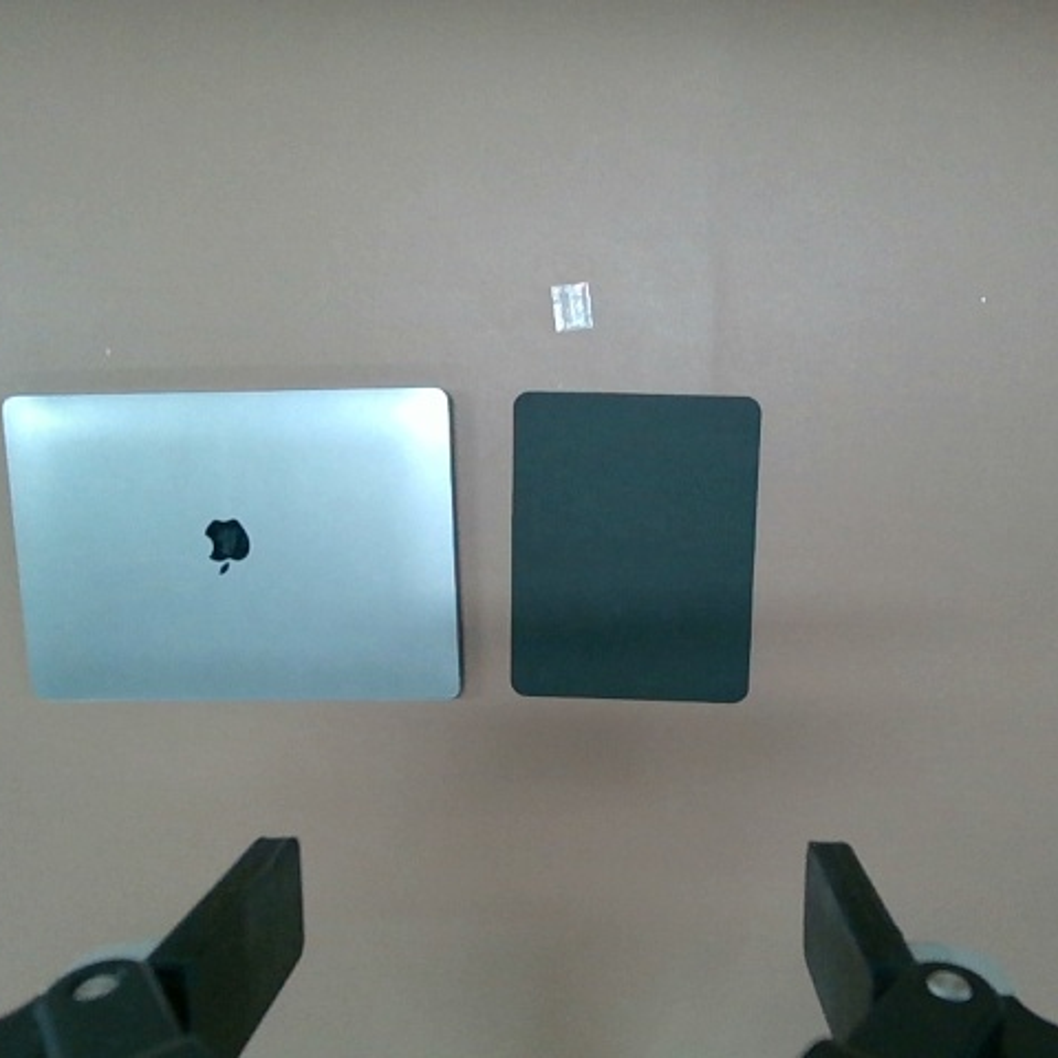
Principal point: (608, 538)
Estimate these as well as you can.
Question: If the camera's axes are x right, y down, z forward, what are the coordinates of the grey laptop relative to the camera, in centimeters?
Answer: (-26.2, 0.5, 57.7)

